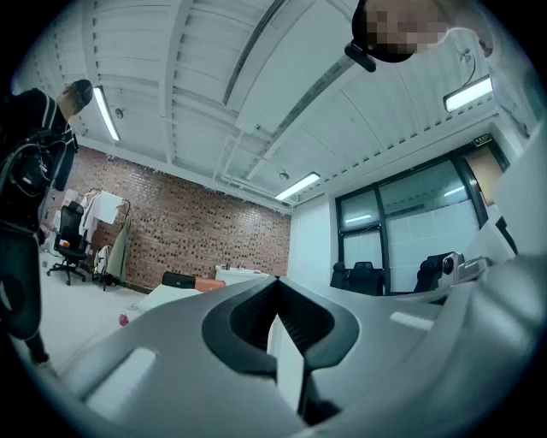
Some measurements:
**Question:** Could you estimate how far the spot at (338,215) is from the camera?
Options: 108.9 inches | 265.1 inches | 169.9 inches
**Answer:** 108.9 inches

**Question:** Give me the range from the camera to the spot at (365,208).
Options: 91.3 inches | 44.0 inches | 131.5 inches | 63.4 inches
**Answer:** 91.3 inches

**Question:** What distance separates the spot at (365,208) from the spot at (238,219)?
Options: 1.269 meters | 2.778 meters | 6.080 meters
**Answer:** 2.778 meters

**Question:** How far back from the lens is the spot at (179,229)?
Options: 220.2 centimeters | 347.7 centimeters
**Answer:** 220.2 centimeters

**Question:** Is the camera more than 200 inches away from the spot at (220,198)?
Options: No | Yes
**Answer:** No

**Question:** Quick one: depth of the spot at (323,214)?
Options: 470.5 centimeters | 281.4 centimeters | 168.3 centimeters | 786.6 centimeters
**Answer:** 281.4 centimeters

